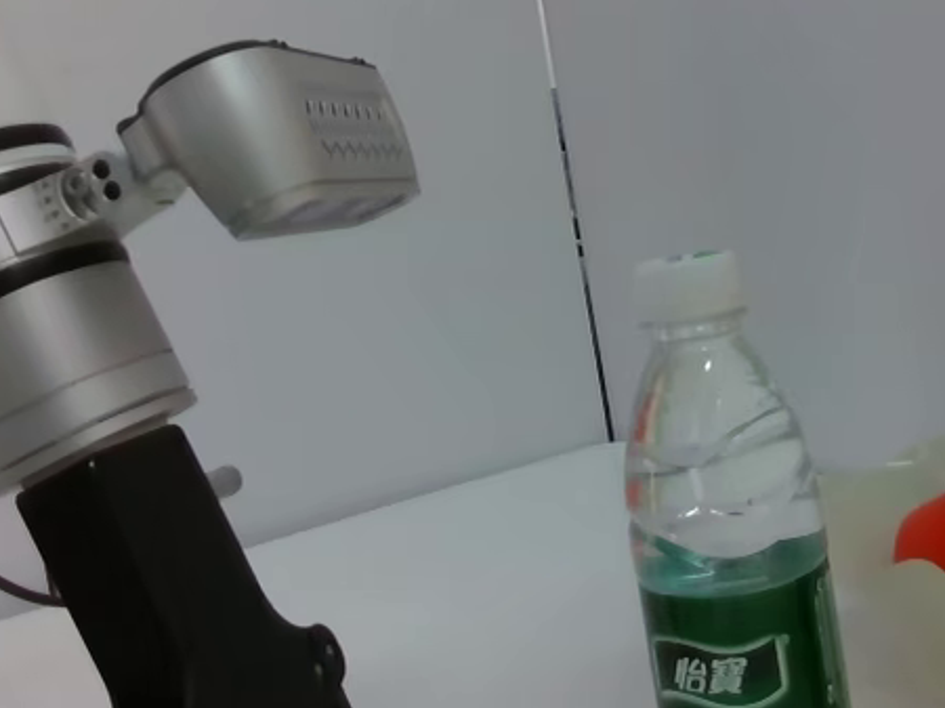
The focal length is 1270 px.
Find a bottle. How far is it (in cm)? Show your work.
Position in the image: (733, 557)
Edge pixels: (629, 527), (818, 496)
Span in the image = √((818 - 629)² + (527 - 496)²) = 192 px
Physical span ≈ 5.9 cm
Distance = focal length × physical span / span in the image = 1270 × 5.9 / 192 = 39.0 cm
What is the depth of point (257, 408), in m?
0.866
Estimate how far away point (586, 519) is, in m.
0.786
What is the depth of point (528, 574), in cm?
69.9
